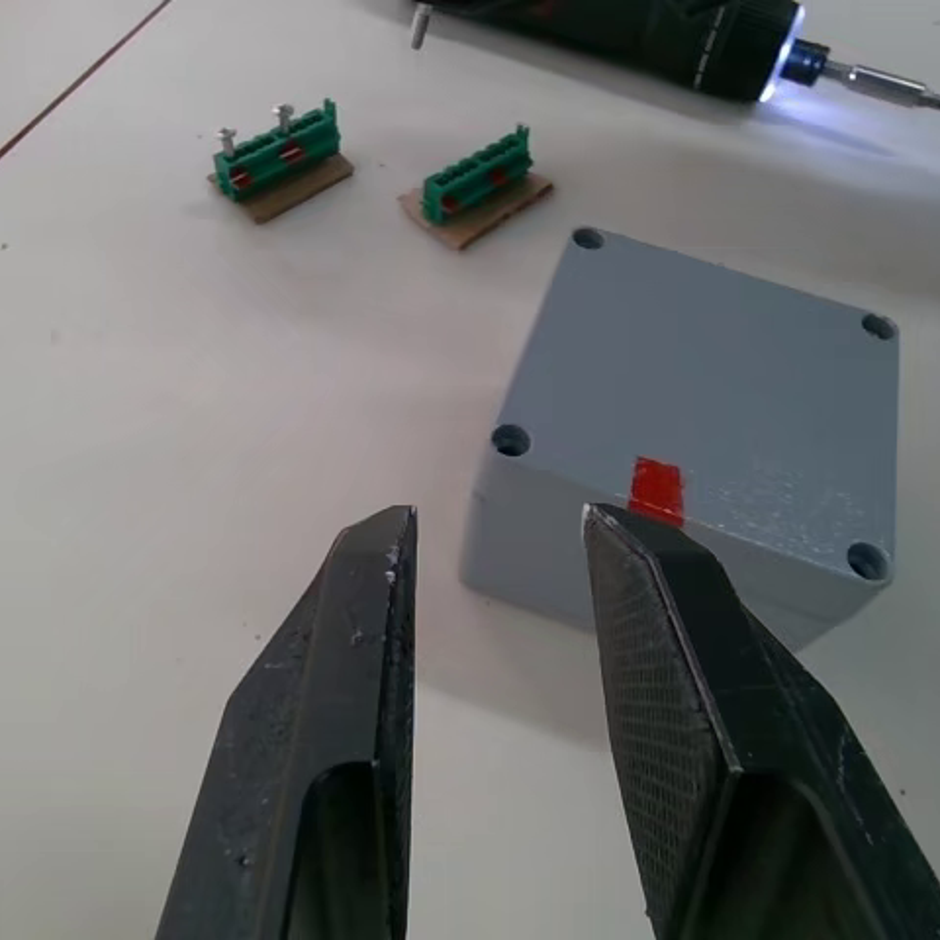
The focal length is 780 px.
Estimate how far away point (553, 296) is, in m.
0.166
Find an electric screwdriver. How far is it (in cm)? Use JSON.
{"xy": [643, 42], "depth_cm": 30.5}
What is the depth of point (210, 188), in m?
0.261
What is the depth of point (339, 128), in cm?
28.4
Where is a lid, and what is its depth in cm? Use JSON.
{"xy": [719, 373], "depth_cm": 15.7}
